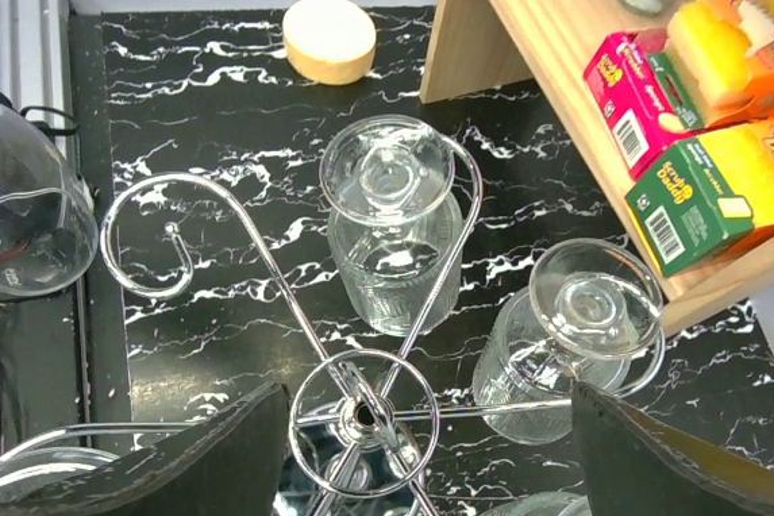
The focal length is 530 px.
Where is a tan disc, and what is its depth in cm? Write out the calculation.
Location: (328, 34)
Edge pixels: (284, 42), (374, 42)
Size in pixels = 374 − 284 = 90 px
Real size ≈ 10.5 cm
Distance from the camera = focal length × real size / size in pixels = 530 × 10.5 / 90 = 61.8 cm
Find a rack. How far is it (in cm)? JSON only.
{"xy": [488, 43], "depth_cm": 61.0}
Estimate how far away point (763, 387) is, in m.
0.619
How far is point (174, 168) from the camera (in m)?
0.571
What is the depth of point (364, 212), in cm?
21.9
